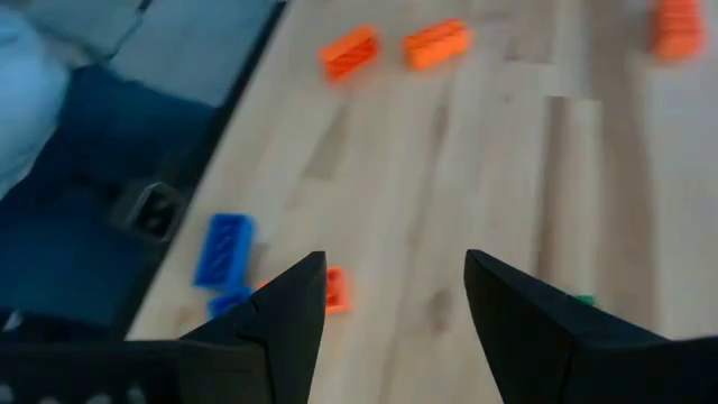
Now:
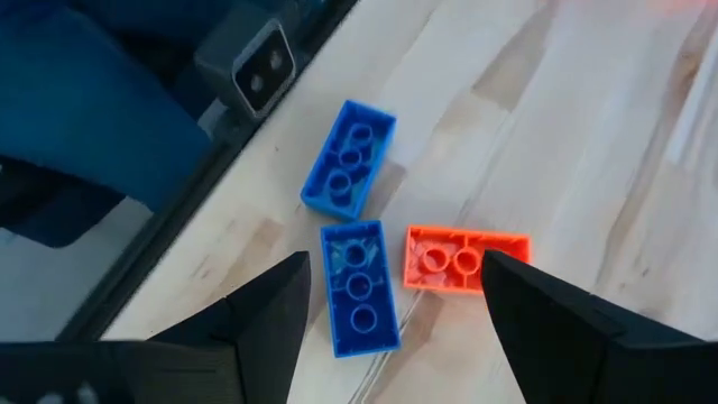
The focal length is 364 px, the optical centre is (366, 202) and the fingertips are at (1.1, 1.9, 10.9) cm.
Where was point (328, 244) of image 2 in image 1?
[217, 310]
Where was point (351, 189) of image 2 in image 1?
[225, 270]
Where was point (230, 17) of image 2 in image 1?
[126, 187]
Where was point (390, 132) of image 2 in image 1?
[243, 226]
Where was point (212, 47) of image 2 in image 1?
[119, 208]
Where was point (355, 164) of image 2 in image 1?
[225, 253]
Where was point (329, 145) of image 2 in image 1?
[208, 246]
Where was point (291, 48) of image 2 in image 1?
[177, 188]
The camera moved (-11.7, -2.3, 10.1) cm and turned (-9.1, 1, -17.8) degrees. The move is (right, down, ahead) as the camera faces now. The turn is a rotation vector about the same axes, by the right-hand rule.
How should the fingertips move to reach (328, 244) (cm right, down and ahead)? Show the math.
Match in image 1: (217, 310)
Lens distortion: small
Without the rotation = (217, 310) rotated by (9.1, -1, 17.8) degrees = (196, 201)
Disparity in x = 196 - 328 = -132 px
Pixels from centre = 196 - 366 = -170 px
Depth = (focal length * move right - pixels from centre * move ahead) / disparity = (364 * (-11.7) - (-170) * 10.1) / (-132) = (-4258.8 - (-1717)) / (-132) = -2541.8 / (-132) = 19.3 cm
Right of the camera = (x - centre x) * depth / focal length = (328 - 366) * 19.3 / 364 = -2.0 cm
Down from the camera = (y - centre y) * depth / focal length = (244 - 202) * 19.3 / 364 = 2.2 cm
Offset = (right, down, depth) - fingertips = (-2.0, 2.2, 19.3) - (1.1, 1.9, 10.9) = (-3.1, 0.3, 8.4) cm
If I closed now, would that point be between the fingertips? no
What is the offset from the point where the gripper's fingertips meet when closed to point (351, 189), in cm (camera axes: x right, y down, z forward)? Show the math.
Match in image 1: (225, 270)
Lens distortion: small
Without the rotation = (225, 270) rotated by (9.1, -1, 17.8) degrees = (214, 166)
Disparity in x = 214 - 351 = -137 px
Pixels from centre = 214 - 366 = -152 px
Depth = (focal length * move right - pixels from centre * move ahead) / disparity = (364 * (-11.7) - (-152) * 10.1) / (-137) = (-4258.8 - (-1535.2)) / (-137) = -2723.6 / (-137) = 19.9 cm
Right of the camera = (x - centre x) * depth / focal length = (351 - 366) * 19.9 / 364 = -0.8 cm
Down from the camera = (y - centre y) * depth / focal length = (189 - 202) * 19.9 / 364 = -0.7 cm
Offset = (right, down, depth) - fingertips = (-0.8, -0.7, 19.9) - (1.1, 1.9, 10.9) = (-1.9, -2.6, 9.0) cm
If I closed now, would that point be between the fingertips? no
